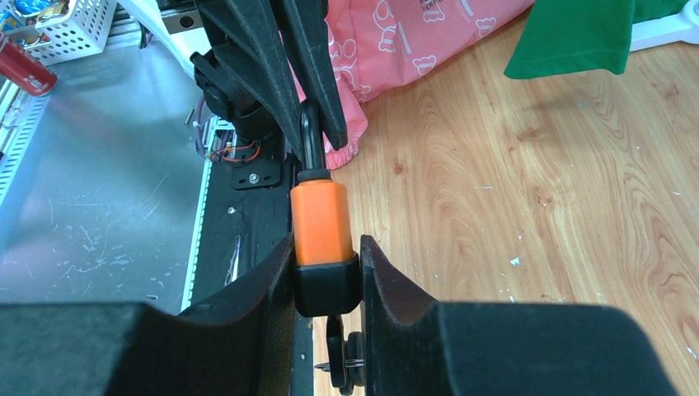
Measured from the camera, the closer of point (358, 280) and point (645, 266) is point (358, 280).
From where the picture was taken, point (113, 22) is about 0.715 m away.
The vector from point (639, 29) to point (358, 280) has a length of 0.577 m.
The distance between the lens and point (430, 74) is 0.517 m.
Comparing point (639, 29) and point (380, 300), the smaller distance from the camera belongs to point (380, 300).
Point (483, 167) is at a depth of 0.436 m.
